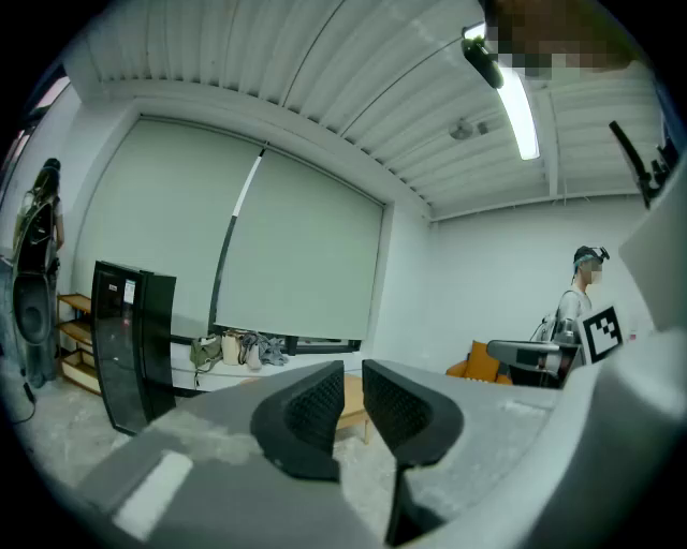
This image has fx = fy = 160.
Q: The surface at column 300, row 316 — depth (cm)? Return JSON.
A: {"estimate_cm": 166.0}
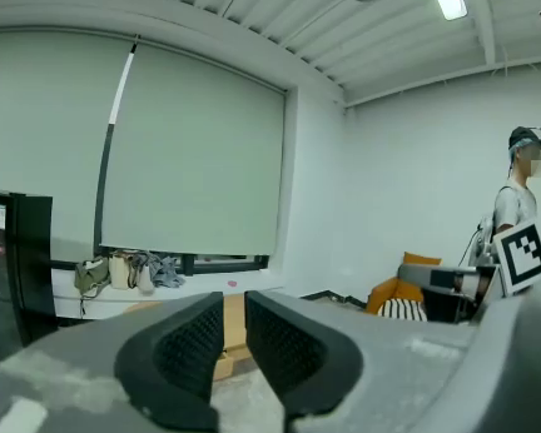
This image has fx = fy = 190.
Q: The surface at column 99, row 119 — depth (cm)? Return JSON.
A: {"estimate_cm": 102.3}
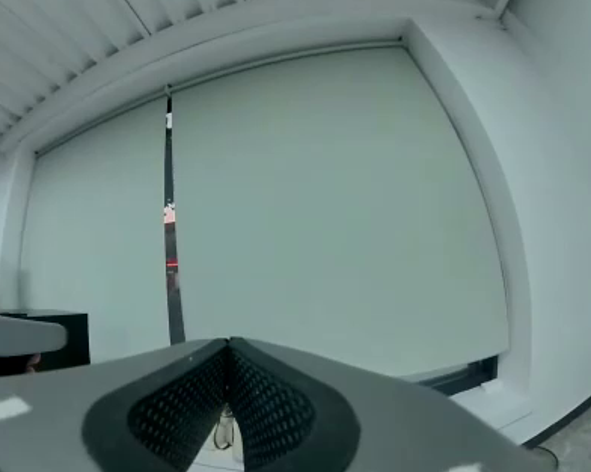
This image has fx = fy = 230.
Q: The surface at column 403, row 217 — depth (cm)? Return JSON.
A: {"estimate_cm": 112.7}
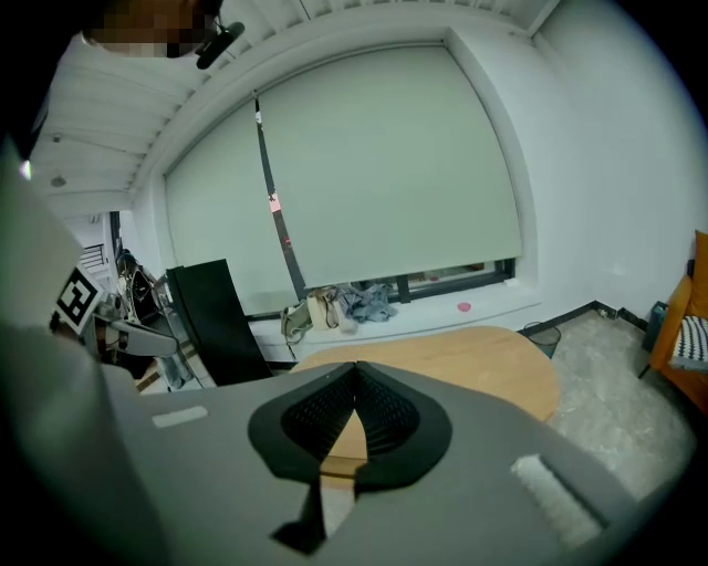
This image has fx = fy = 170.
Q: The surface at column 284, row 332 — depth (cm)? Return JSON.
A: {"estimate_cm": 115.2}
